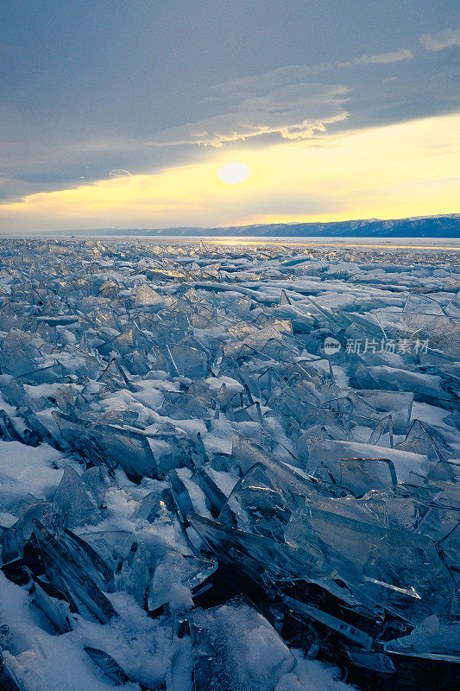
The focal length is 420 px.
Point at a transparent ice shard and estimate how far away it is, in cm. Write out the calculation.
Location: (377, 563)
Opposite edges: (293, 518), (451, 599)
Span in pixels = √((451 − 293)² + (599 − 518)²) = 178 px
True span ≈ 60.0 cm
Distance from the camera = focal length × true span / span in pixels = 420 × 60.0 / 178 = 141.6 cm
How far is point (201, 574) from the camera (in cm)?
148.3
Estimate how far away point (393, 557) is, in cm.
141.6
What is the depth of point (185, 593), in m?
1.433
